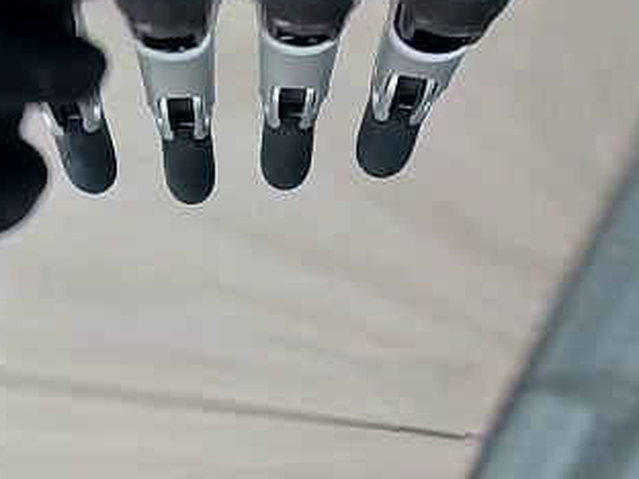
Of point <37, 271> and point <248, 234>, which lies nearer to the camera?
A: point <37, 271>
B: point <248, 234>
A
Of point <551, 297> and point <199, 367>, which lies nearer to the camera?
A: point <199, 367>
B: point <551, 297>
A
Of point <91, 213> and point <465, 179>, which lies nearer to the camera?
A: point <91, 213>
B: point <465, 179>
A
How far apart are point <91, 213> and point <199, 367> in real space, point to point?
A: 225 millimetres
B: 128 millimetres
B
Less than 900 millimetres between the lens and point <341, 414>?
A: Yes
B: No
A
For the log: distance between point <248, 234> and point <465, 179>?
A: 217 millimetres
B: 394 millimetres
C: 120 millimetres
A
